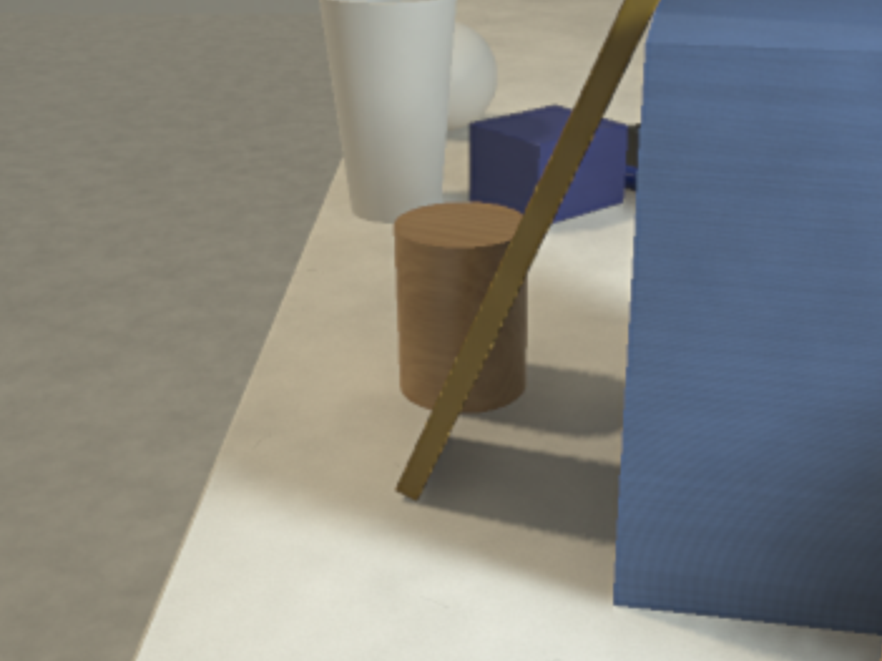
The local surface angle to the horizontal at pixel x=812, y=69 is 90 degrees.
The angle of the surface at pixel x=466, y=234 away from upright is 89 degrees.
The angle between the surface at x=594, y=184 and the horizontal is 90 degrees.
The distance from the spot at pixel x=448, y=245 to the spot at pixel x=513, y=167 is 202 mm.
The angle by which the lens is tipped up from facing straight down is 65 degrees.
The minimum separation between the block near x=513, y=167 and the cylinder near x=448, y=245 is 144 mm.
